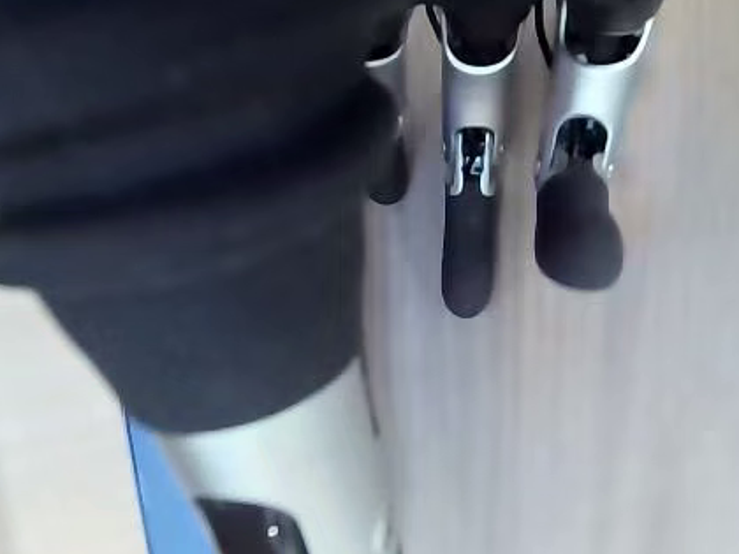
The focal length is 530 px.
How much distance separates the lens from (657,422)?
0.438 ft

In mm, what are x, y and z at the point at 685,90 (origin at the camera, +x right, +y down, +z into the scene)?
(71, -42, 119)

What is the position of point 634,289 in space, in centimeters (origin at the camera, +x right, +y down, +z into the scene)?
(6.8, 0.3, 13.2)

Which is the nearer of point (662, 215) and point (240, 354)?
point (240, 354)

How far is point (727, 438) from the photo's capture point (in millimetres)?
123

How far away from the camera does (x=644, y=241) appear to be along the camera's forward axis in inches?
5.07

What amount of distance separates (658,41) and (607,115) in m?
0.02

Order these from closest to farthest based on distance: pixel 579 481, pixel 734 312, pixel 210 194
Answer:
pixel 210 194 < pixel 734 312 < pixel 579 481

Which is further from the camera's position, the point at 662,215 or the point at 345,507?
the point at 662,215

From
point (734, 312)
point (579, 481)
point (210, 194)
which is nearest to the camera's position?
point (210, 194)

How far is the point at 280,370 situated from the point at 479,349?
0.422 ft

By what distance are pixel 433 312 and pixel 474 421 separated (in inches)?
1.51

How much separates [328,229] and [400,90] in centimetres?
11.7

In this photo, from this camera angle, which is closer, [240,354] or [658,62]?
[240,354]

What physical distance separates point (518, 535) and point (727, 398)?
82 millimetres

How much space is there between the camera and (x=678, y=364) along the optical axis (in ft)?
0.42

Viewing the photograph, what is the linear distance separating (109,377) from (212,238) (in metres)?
0.02

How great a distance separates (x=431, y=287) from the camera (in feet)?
0.57

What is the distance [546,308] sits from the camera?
14.8 centimetres

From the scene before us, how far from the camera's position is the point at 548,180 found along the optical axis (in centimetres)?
13.2

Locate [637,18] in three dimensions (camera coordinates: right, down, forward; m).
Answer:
(0.050, -0.048, 0.099)

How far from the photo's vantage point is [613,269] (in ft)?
0.37

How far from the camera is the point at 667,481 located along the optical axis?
0.13 metres
